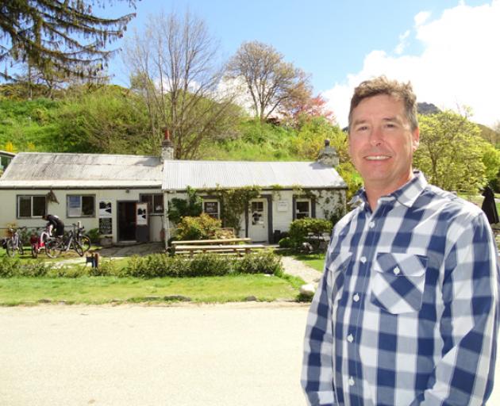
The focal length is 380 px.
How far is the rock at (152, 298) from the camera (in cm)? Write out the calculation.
Opposite edges: (145, 298), (159, 297)
Actual size: about 30.3 cm
Size in pixels = sqrt((159 - 145)^2 + (298 - 297)^2) = 14 px
Distance from the camera = focal length * actual size / size in pixels = 380 * 30.3 / 14 = 822.4 cm
